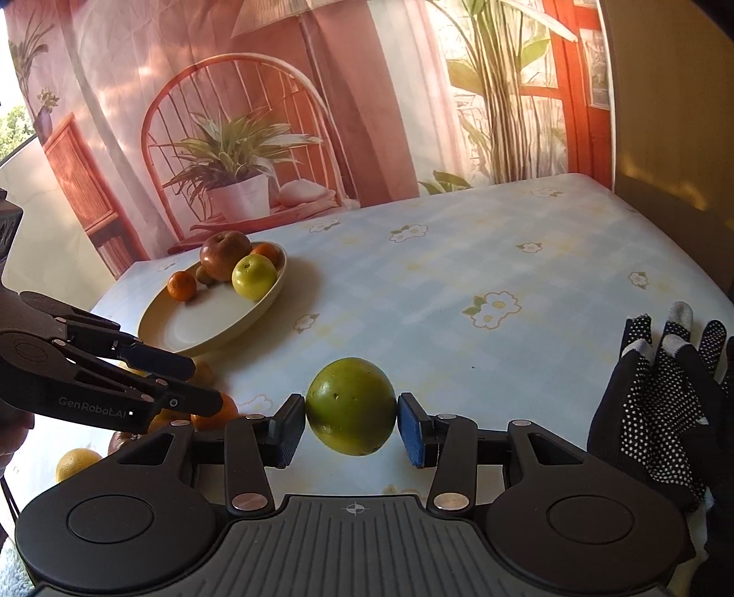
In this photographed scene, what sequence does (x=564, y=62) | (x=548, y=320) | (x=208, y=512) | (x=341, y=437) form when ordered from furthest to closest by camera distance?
1. (x=564, y=62)
2. (x=548, y=320)
3. (x=341, y=437)
4. (x=208, y=512)

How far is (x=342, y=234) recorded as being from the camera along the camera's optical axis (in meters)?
0.428

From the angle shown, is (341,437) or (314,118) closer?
(341,437)

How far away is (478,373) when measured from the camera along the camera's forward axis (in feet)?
0.694

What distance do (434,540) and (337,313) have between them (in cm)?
26.2

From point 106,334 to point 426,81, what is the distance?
0.542 meters

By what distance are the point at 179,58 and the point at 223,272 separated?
0.436m

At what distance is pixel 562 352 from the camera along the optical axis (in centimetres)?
20.0

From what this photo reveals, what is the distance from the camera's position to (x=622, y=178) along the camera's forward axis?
44.2cm

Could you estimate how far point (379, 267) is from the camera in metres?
0.342

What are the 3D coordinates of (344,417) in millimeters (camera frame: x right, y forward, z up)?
(-3, 129, -38)

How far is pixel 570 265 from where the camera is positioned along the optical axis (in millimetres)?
260

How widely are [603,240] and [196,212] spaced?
2.340ft

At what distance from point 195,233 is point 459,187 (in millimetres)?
561

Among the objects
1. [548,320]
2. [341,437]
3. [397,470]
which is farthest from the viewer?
[548,320]

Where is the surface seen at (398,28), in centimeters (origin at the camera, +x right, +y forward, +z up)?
(7.2, 37.5, 44.4)

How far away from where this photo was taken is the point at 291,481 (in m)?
0.191

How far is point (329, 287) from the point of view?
34.0 centimetres

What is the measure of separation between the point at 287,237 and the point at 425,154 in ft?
0.911

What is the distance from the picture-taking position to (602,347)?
0.622 feet

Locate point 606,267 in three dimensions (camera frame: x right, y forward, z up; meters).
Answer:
(0.230, 0.243, 0.048)

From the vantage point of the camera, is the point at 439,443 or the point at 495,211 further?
the point at 495,211
